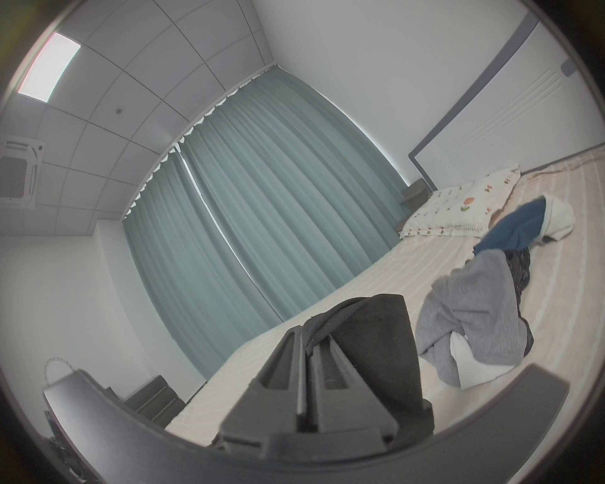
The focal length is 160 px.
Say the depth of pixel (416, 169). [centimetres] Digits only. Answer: 104.8
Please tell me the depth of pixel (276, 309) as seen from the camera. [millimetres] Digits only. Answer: 1456
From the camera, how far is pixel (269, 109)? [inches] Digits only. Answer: 57.2
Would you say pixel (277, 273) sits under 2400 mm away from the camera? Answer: yes
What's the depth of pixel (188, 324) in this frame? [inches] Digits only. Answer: 63.3
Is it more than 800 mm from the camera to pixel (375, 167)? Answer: yes
